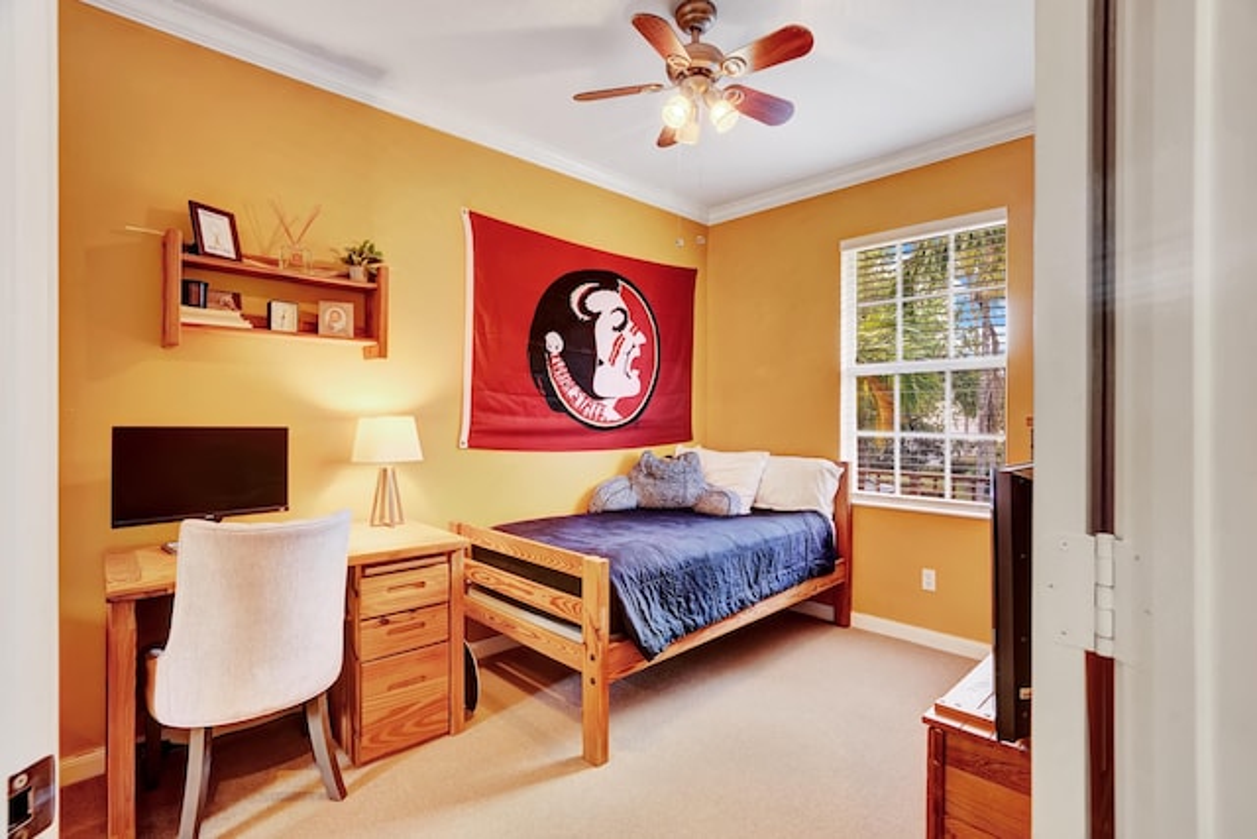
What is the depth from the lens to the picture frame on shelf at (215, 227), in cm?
225.2
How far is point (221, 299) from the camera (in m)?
2.326
